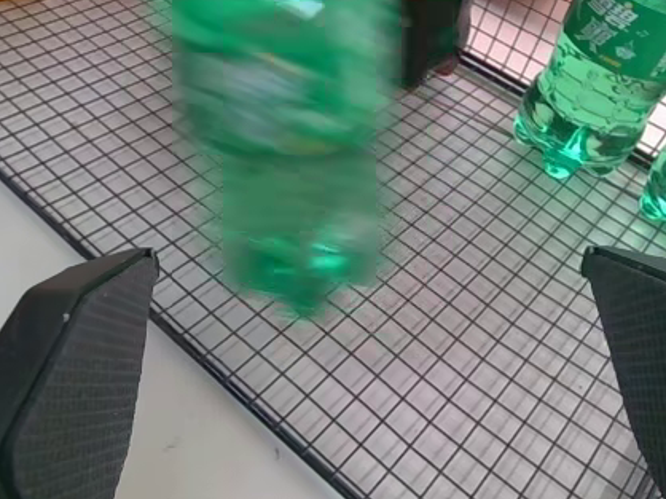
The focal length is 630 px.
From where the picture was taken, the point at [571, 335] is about 28 cm away.
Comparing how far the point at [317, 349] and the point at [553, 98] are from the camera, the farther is the point at [553, 98].
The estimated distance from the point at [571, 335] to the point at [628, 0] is 14 cm.
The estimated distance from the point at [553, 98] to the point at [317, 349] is 17 cm.
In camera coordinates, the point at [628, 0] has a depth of 27 cm.
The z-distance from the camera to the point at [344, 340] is 26 cm.
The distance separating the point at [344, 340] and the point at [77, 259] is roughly 11 cm.
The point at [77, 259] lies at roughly 26 cm from the camera.
